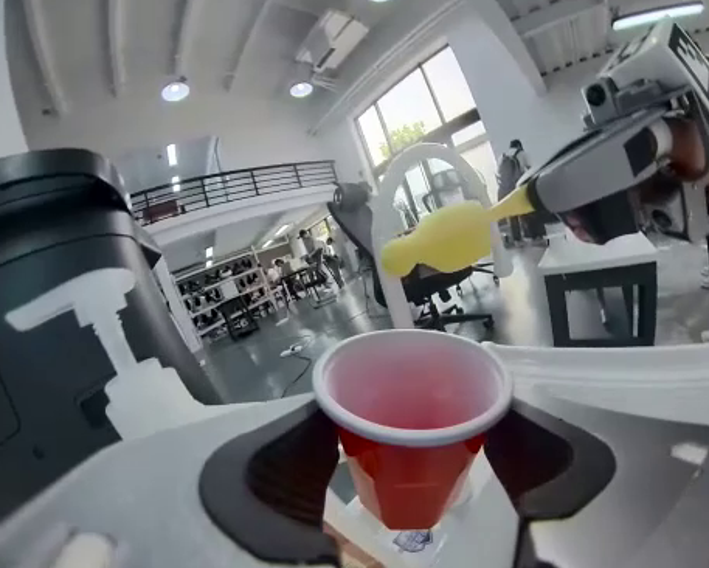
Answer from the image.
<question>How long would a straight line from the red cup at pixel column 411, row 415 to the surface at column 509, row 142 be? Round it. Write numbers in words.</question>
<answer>four hundred fifty-one centimetres</answer>
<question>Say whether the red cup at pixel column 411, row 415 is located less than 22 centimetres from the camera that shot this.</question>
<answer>yes</answer>
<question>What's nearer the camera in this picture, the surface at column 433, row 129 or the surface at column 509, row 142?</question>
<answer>the surface at column 509, row 142</answer>
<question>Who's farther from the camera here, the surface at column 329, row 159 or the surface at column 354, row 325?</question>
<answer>the surface at column 329, row 159</answer>
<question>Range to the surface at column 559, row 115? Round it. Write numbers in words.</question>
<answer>two hundred twenty-one centimetres</answer>
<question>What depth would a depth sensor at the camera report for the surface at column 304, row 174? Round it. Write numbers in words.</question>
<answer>five hundred eighty centimetres</answer>
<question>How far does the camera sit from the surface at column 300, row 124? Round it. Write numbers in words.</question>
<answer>five hundred fifty-five centimetres</answer>
